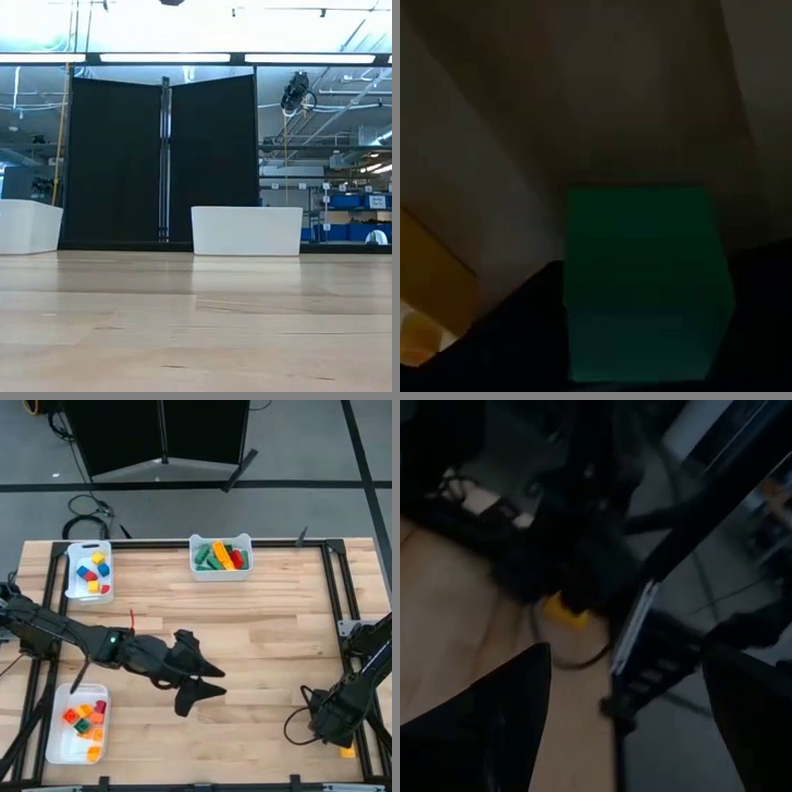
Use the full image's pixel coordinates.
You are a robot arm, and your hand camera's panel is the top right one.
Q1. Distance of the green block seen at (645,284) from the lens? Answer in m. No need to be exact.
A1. 0.08 m

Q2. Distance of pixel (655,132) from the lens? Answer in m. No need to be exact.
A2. 0.09 m

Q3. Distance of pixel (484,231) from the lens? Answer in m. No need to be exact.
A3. 0.11 m

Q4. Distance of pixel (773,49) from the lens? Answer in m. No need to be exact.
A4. 0.08 m

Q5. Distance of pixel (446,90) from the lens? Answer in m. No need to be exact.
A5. 0.08 m

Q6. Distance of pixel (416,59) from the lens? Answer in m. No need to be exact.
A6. 0.08 m

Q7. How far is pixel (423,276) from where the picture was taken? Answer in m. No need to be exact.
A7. 0.10 m

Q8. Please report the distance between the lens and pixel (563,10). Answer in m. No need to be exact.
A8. 0.07 m

